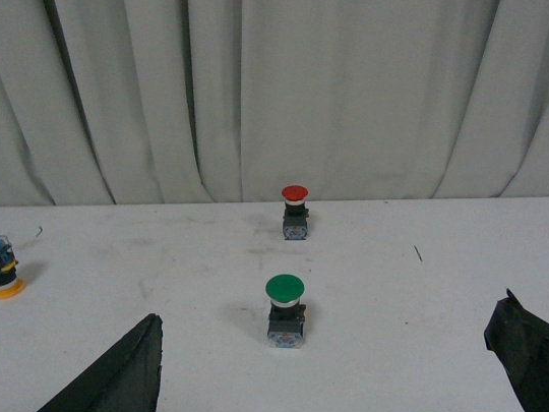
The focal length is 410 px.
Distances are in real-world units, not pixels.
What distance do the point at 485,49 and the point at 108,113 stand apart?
55.3 cm

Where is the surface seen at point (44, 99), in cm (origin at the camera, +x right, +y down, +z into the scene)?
(-34.2, -15.8, 60.9)

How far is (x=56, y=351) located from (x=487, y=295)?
1.666 ft

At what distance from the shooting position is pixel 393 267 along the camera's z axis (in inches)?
21.43

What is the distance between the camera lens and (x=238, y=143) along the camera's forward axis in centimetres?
65.1

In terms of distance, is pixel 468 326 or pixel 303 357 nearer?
pixel 303 357

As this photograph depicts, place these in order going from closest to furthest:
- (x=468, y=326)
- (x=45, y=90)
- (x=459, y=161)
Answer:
1. (x=468, y=326)
2. (x=45, y=90)
3. (x=459, y=161)

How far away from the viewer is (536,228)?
61.8 centimetres

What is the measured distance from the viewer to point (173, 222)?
668 mm

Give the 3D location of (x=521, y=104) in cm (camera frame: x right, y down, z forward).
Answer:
(37.2, -15.3, 60.9)

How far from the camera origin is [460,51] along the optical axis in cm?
58.0

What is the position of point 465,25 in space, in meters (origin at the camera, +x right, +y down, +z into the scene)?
(0.263, -0.248, 0.563)

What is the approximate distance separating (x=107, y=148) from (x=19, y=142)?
0.15 meters

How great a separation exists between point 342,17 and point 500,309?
1.734ft

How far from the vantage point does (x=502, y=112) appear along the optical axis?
0.61 meters

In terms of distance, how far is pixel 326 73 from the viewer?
1.918 ft

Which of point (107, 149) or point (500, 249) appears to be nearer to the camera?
point (500, 249)

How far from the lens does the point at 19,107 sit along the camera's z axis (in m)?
0.61

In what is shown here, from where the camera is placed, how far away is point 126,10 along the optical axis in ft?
1.76

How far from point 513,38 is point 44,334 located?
71.0 cm

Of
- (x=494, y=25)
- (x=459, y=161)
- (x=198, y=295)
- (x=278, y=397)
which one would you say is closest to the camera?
(x=278, y=397)

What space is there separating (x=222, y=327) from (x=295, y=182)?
0.31 m

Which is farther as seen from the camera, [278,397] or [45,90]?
[45,90]
